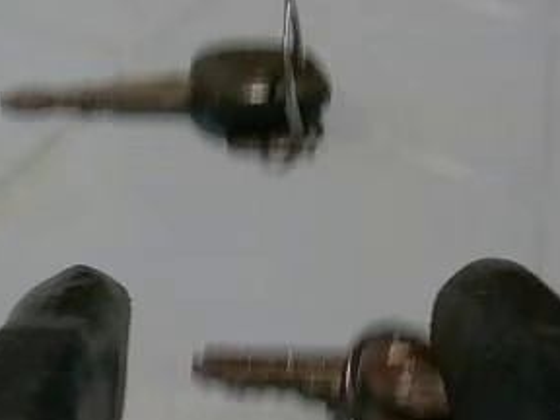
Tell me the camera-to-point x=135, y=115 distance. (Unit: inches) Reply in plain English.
7.3 inches from the camera.
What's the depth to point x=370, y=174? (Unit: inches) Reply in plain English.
Point x=370, y=174 sits about 6.8 inches away.
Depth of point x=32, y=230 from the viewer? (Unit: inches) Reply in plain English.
Close to 5.7 inches.
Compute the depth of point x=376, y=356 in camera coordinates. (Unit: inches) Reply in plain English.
Estimated at 4.5 inches.
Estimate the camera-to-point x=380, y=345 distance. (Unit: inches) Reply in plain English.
About 4.6 inches.
